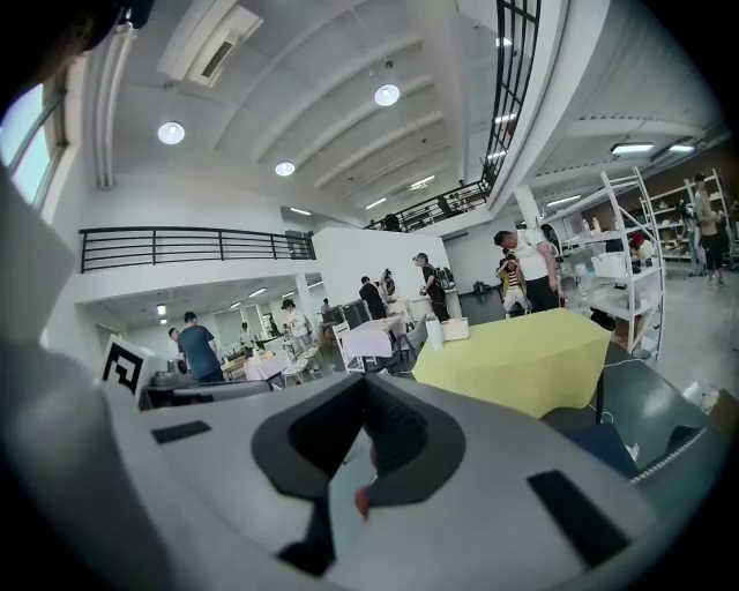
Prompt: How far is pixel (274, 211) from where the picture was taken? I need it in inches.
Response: 200.5 inches.

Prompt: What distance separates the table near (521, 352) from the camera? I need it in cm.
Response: 72.6 centimeters.

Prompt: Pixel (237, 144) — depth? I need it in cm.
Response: 351.8 centimeters.

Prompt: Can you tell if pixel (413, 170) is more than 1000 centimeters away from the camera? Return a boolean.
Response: False

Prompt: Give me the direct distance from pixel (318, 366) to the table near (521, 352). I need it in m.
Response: 3.665 meters.

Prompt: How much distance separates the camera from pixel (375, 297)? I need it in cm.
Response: 431.9 centimeters.

